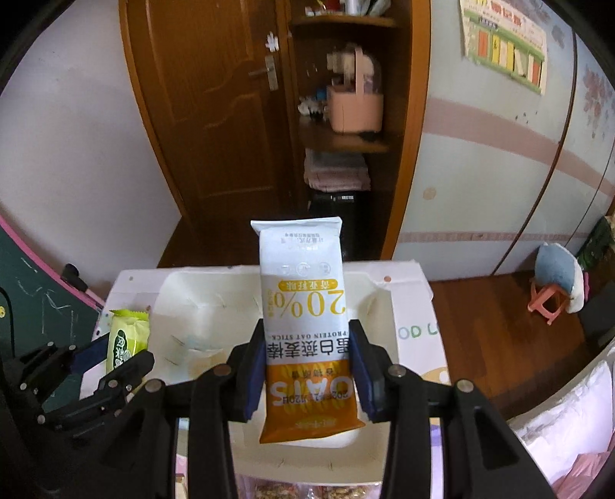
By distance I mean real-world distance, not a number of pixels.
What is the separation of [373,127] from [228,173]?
963mm

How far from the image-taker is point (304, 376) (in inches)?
3.73

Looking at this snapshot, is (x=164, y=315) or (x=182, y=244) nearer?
(x=164, y=315)

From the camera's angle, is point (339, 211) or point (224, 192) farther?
point (224, 192)

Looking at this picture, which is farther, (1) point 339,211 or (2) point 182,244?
(2) point 182,244

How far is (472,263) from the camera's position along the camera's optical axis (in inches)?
40.43

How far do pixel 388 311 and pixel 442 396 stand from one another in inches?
8.25

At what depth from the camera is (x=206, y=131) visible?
1.14 m

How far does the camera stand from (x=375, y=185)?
35.78 inches

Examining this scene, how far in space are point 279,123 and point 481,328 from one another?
1522 mm

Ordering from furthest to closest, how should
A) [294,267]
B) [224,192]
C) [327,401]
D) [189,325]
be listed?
1. [224,192]
2. [189,325]
3. [294,267]
4. [327,401]

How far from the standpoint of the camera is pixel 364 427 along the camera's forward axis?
22.4 centimetres

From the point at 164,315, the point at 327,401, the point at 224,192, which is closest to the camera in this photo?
the point at 327,401

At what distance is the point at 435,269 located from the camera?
41.71 inches

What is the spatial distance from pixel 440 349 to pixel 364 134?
2.290 feet

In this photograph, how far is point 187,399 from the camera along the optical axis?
61 millimetres

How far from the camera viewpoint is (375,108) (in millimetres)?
660

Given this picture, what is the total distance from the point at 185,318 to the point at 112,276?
907 mm

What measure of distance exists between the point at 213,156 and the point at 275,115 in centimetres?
45.2

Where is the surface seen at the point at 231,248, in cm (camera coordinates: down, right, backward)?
(-0.7, -46.1, -139.4)

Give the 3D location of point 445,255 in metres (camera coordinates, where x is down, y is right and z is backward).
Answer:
(0.019, 0.654, -0.980)

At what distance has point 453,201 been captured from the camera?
29.57 inches

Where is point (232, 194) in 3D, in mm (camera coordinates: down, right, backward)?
(-368, -493, -1473)
